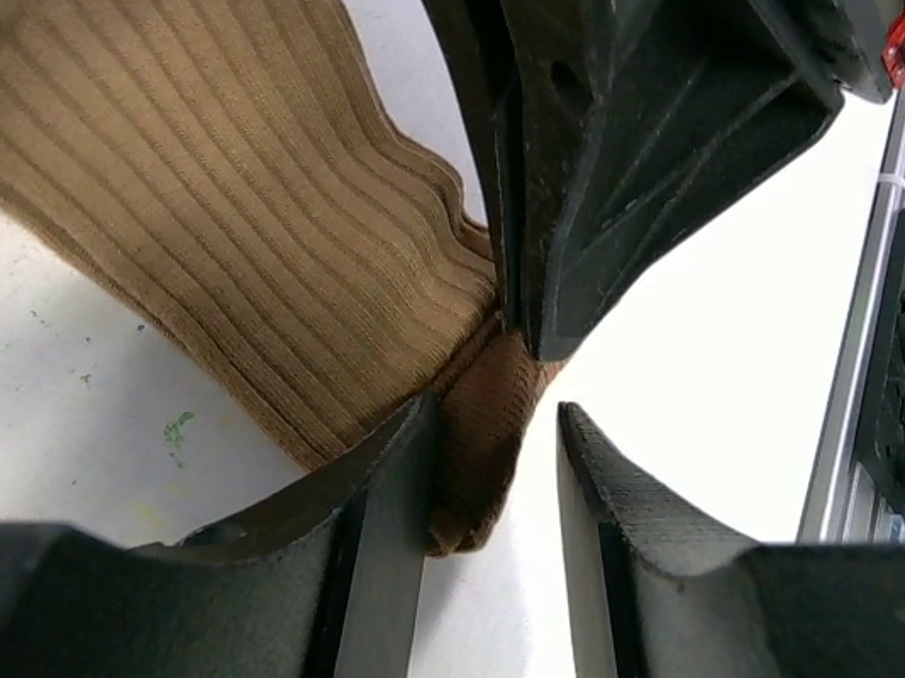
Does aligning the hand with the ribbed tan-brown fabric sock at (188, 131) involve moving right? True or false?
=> false
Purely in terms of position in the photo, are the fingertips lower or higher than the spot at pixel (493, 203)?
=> lower
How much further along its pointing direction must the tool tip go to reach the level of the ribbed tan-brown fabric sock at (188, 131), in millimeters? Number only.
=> 34
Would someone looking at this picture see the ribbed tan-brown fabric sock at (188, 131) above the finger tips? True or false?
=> true
